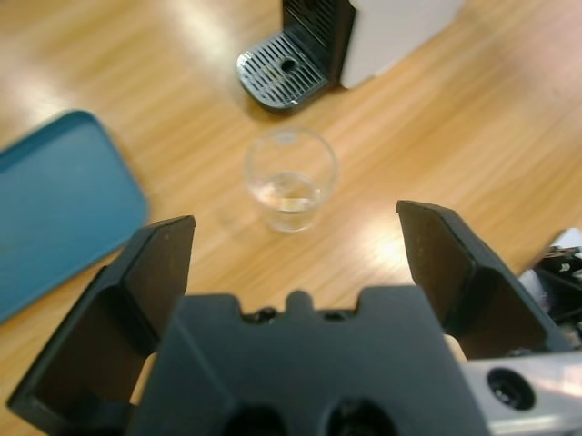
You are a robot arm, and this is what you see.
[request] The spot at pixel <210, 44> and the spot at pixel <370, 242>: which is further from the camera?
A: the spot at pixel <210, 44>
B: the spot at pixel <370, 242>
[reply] A
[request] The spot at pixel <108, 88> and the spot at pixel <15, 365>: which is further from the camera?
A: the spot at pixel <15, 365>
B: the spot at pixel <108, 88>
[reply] B
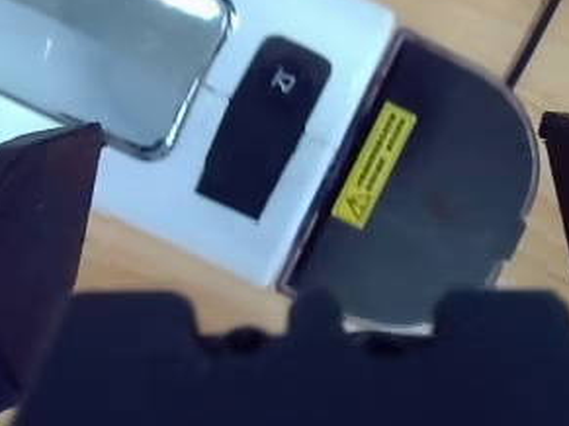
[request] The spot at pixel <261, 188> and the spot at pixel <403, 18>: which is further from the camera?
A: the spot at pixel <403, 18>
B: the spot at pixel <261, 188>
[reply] A
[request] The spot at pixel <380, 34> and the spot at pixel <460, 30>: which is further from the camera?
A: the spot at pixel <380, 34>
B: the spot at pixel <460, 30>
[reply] B
